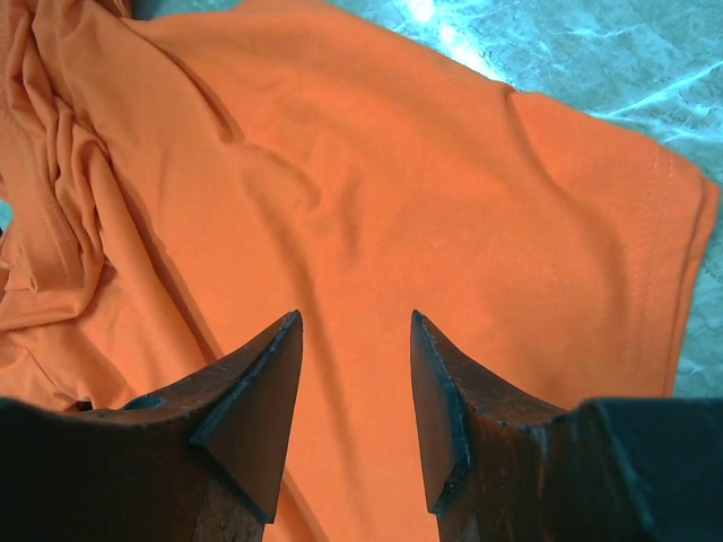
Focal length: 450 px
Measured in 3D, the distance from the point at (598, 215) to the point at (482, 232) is 0.05 m.
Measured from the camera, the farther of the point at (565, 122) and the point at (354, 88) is the point at (354, 88).
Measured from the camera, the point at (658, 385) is 0.20 m away.
